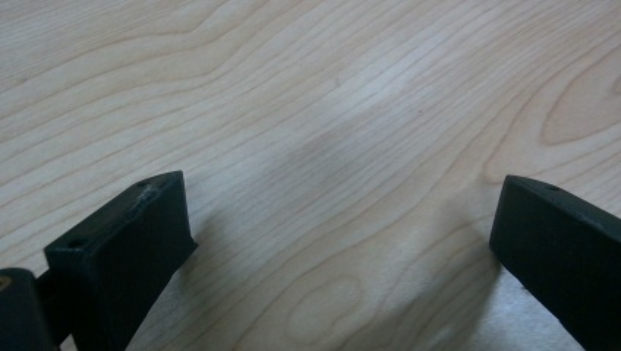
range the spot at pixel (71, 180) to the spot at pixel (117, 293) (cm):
7
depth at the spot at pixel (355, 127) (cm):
11
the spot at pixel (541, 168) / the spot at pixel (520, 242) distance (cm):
4
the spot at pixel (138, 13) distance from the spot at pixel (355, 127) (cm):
11
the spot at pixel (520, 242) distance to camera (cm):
8
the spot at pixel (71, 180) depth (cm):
11
